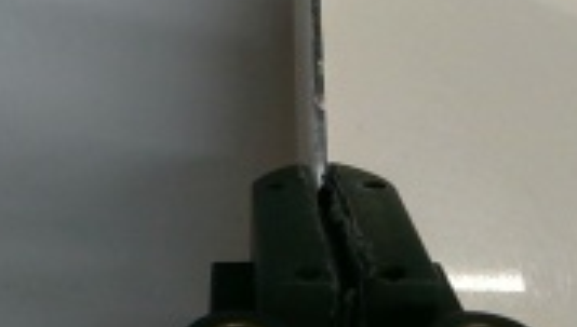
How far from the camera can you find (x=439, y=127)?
15.4 centimetres

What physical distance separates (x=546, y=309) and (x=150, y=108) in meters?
0.092

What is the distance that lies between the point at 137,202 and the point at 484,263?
0.070 m

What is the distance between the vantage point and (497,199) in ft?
0.498

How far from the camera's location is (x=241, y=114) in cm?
16.9

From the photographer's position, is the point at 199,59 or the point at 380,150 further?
the point at 199,59

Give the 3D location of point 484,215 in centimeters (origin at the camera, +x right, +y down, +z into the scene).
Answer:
(4.0, 1.1, 14.6)

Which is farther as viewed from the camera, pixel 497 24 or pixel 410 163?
pixel 497 24

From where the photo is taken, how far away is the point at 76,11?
15.4 cm

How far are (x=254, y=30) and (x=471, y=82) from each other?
0.055 metres

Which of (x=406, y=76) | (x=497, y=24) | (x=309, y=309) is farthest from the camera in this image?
(x=497, y=24)

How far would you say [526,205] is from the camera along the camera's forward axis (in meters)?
0.157

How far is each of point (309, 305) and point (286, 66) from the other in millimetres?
116

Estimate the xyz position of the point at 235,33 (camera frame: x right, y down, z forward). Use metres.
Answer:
(-0.014, -0.032, 0.177)

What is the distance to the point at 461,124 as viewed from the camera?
160 millimetres

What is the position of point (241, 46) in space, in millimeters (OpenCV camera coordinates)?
(-12, -29, 176)

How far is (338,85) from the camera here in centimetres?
14.4

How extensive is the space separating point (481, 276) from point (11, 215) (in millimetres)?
90

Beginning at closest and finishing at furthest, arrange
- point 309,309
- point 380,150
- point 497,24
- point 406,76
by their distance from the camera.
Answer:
point 309,309, point 380,150, point 406,76, point 497,24

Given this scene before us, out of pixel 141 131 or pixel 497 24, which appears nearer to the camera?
pixel 141 131

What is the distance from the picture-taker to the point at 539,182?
0.164m

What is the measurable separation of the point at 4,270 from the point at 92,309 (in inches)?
0.70

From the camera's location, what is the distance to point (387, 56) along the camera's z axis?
16.0 centimetres
